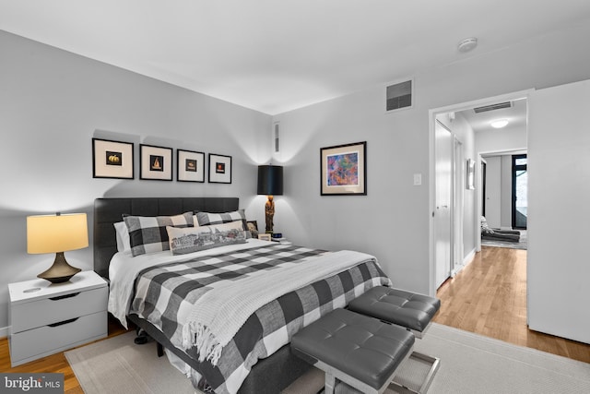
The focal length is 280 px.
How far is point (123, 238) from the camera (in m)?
2.781
